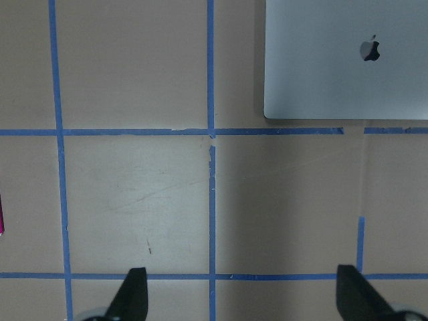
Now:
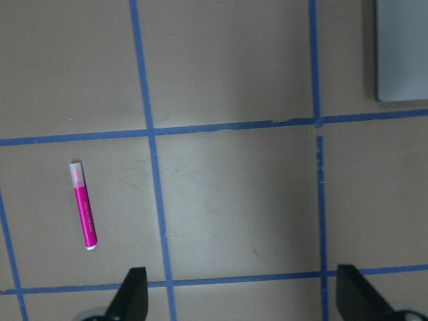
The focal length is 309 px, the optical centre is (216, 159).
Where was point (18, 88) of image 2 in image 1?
out of view
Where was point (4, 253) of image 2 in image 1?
out of view
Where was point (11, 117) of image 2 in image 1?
out of view
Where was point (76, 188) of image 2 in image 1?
out of view
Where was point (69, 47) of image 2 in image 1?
out of view
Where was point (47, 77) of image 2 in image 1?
out of view
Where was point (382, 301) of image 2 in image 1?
on the gripper
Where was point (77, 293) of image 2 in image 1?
out of view
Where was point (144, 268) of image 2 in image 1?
on the gripper
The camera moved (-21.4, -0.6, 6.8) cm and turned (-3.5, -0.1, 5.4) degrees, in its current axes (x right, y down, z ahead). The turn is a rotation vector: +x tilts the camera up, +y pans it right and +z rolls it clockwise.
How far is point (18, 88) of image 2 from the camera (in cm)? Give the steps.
Match in image 1: out of view, so can't triangulate
Depth by eye ≈ 40.5 cm
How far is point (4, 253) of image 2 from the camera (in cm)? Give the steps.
Match in image 1: out of view, so can't triangulate
Depth by eye ≈ 45.0 cm
